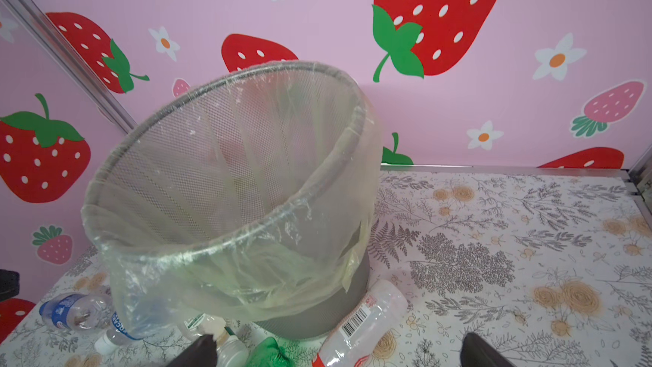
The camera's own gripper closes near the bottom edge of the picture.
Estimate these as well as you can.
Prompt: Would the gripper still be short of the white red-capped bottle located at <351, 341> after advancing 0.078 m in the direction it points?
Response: yes

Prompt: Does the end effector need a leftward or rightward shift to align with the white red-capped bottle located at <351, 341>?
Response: right

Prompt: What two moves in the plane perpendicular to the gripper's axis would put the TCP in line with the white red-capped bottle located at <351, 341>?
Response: 0.019 m right and 0.201 m down

